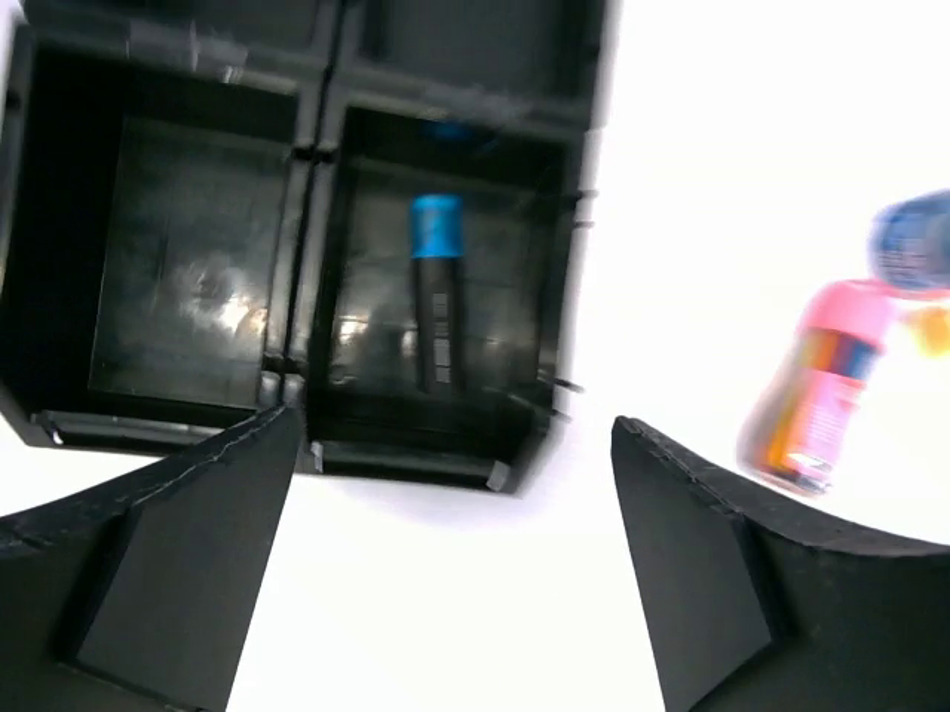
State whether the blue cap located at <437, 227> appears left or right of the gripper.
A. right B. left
B.
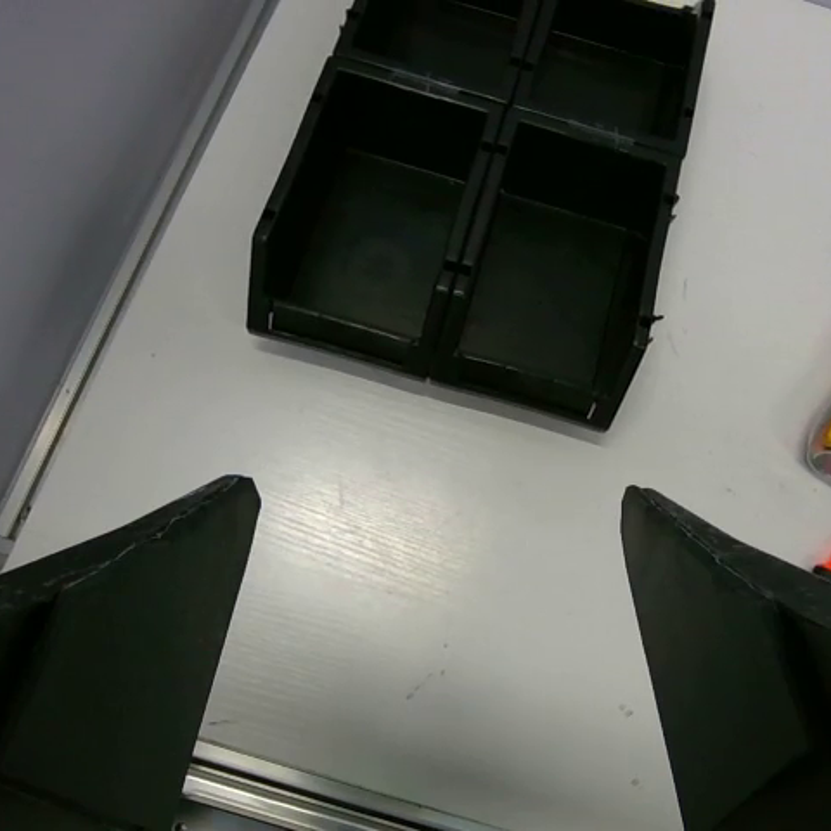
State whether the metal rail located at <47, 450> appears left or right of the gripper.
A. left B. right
A.
